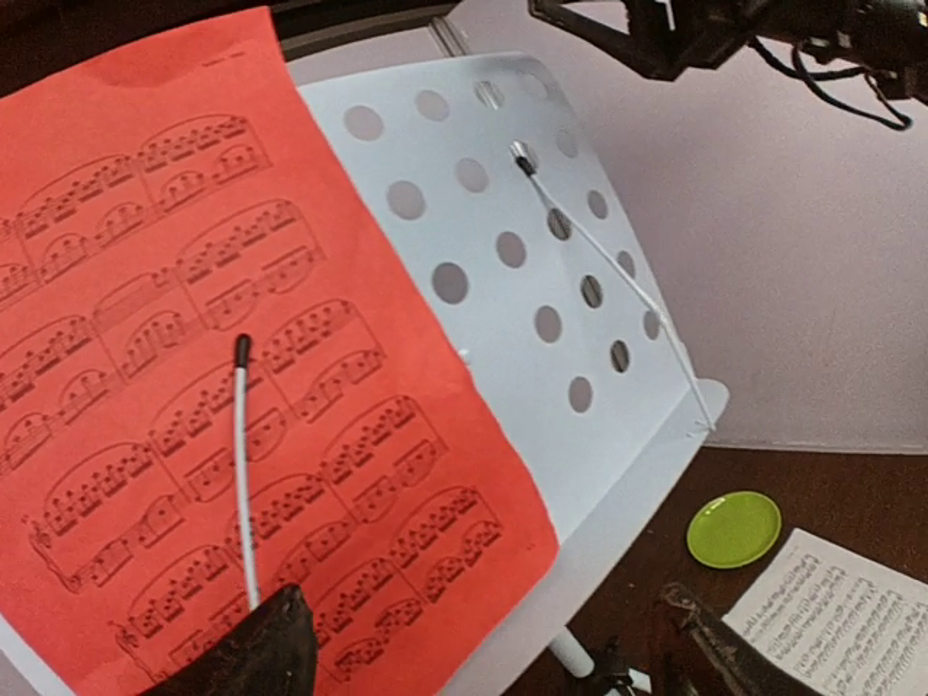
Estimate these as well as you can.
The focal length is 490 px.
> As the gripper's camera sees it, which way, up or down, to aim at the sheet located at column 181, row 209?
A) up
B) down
A
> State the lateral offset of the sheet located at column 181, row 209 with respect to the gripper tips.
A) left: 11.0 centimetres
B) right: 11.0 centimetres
A
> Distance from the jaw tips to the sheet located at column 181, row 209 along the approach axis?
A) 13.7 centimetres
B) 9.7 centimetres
B
